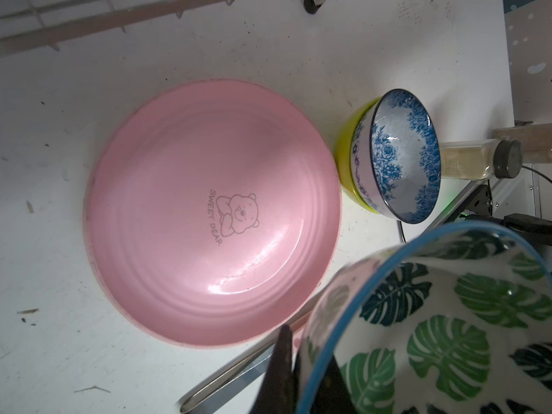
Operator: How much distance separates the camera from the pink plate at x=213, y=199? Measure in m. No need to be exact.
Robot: 0.20 meters
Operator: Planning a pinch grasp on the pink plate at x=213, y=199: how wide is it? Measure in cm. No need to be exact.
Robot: 20 centimeters
